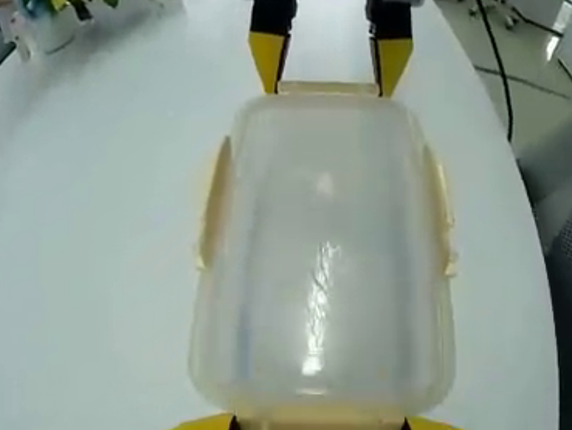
Distance, the spot at [516, 42] to the white oval tabletop near [48, 239]? (in centimeters)
296.2

Which has the larger distance to the camera, the white oval tabletop near [48, 239] or the spot at [509, 329]?
white oval tabletop near [48, 239]

Tell me how far into the scene the spot at [516, 42] sits, measured from the camera. (in centimeters)
187.8

